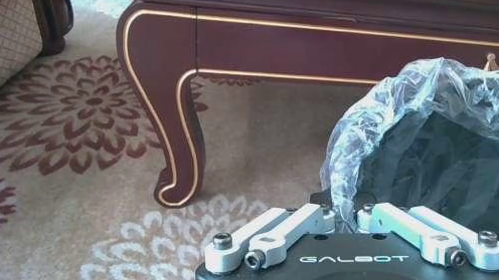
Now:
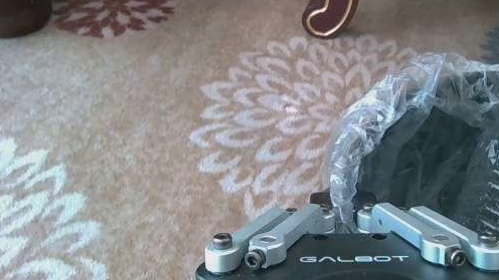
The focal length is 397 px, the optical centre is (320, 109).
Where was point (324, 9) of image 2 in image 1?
[173, 185]
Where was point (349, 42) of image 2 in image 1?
[202, 207]
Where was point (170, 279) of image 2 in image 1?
out of view
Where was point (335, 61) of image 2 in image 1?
[190, 231]
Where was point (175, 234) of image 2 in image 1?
out of view
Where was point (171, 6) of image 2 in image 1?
[11, 204]
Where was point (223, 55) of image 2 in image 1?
[74, 252]
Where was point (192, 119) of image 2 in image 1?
out of view
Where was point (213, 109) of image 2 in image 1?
out of view
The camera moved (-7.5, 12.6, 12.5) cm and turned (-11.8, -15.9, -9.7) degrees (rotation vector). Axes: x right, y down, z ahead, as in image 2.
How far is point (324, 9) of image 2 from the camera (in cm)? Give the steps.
Same point in image 1: (173, 185)
Lens distortion: small
Corrected for the turn = (173, 185) rotated by (11.8, 15.9, 9.7) degrees = (287, 85)
Parallax in y = 85 - 9 = 76 px
Pixels from centre = 85 - 109 = -24 px
Depth = (focal length * move down - pixels from centre * move ahead) / parallax = (397 * 12.6 - (-24) * 12.5) / 76 = (5002.2 - (-300)) / 76 = 5302.2 / 76 = 69.8 cm
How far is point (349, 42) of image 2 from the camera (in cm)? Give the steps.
Same point in image 1: (202, 207)
Lens distortion: small
Corrected for the turn = (202, 207) rotated by (11.8, 15.9, 9.7) degrees = (310, 110)
Parallax in y = 110 - 42 = 68 px
Pixels from centre = 110 - 109 = 1 px
Depth = (focal length * move down - pixels from centre * move ahead) / parallax = (397 * 12.6 - 1 * 12.5) / 68 = (5002.2 - 12.5) / 68 = 4989.7 / 68 = 73.4 cm
